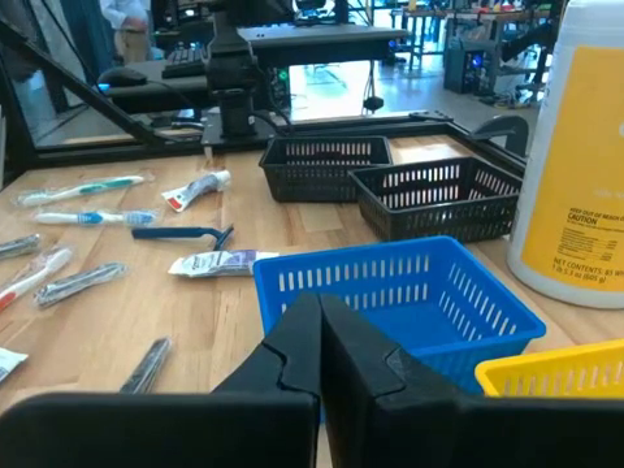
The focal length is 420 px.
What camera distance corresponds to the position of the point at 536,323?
24.4 centimetres

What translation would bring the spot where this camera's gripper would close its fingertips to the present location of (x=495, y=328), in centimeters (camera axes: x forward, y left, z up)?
(16.5, -11.3, -4.1)

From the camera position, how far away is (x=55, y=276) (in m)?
0.389

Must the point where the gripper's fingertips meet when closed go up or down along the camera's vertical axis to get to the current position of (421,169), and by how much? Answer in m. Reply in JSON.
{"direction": "up", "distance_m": 0.092}

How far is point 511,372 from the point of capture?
212 millimetres

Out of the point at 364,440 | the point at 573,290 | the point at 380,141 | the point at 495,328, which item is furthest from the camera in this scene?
the point at 380,141

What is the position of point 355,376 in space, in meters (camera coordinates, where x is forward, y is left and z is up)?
(0.068, -0.007, -0.023)

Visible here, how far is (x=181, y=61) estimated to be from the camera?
1.050 meters

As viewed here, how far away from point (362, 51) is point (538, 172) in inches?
32.34

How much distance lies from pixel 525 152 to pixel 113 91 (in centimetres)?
86.6

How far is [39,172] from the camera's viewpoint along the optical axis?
2.154 feet

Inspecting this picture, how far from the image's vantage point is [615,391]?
23.2 cm

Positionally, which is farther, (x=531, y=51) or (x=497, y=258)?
(x=531, y=51)

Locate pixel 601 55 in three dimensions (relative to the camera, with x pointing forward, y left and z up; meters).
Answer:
(0.274, -0.179, 0.111)

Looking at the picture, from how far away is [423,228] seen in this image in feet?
1.319

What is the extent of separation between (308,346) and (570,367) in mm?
200

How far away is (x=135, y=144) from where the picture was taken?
709 mm

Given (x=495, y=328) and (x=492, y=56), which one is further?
(x=492, y=56)

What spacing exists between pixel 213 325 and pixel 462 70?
4726mm

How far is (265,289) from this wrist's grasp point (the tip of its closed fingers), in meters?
0.194

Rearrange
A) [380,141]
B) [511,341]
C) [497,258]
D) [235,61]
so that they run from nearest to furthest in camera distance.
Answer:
[511,341], [497,258], [380,141], [235,61]

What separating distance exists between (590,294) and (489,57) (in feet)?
15.301

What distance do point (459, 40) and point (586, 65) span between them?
465.9 centimetres

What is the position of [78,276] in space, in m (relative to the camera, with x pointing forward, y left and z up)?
(0.371, 0.215, -0.039)

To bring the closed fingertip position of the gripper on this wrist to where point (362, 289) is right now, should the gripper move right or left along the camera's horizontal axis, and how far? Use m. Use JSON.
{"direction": "right", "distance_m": 0.034}

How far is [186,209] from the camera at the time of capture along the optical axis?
20.22 inches

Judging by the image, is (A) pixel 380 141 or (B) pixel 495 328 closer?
(B) pixel 495 328
